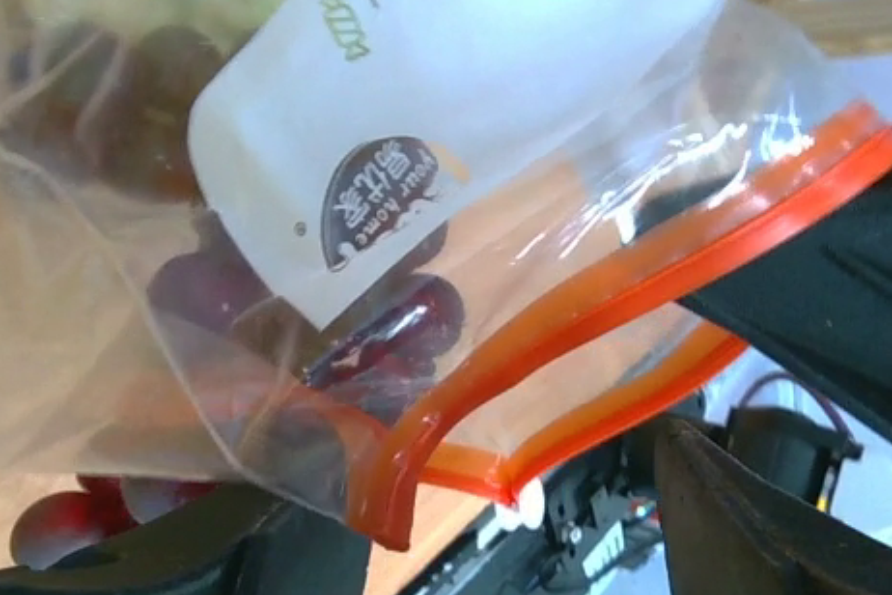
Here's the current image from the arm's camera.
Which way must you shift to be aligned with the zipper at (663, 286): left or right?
Right
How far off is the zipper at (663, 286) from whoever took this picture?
Approximately 4.0 inches
